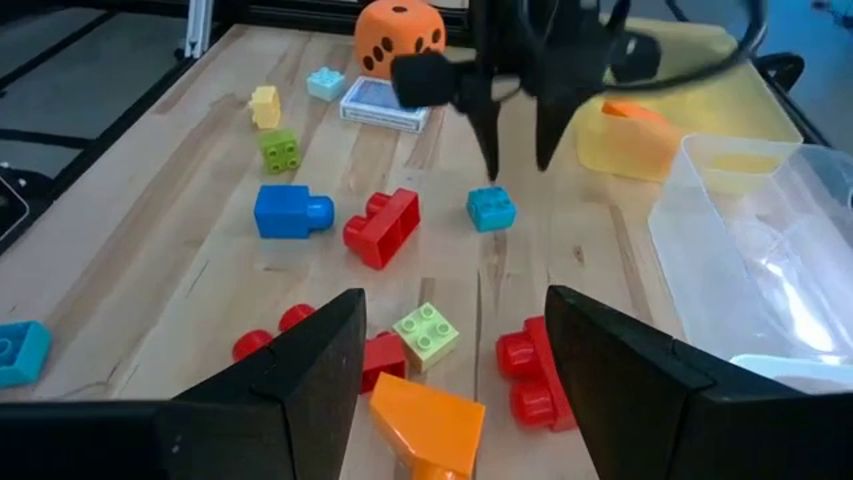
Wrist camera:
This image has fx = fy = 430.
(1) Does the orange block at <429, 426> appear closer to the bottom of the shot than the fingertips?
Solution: Yes.
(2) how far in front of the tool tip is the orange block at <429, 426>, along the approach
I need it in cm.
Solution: Estimated 8cm.
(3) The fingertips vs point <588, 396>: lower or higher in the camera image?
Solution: In the camera image, the fingertips appear higher than point <588, 396>.
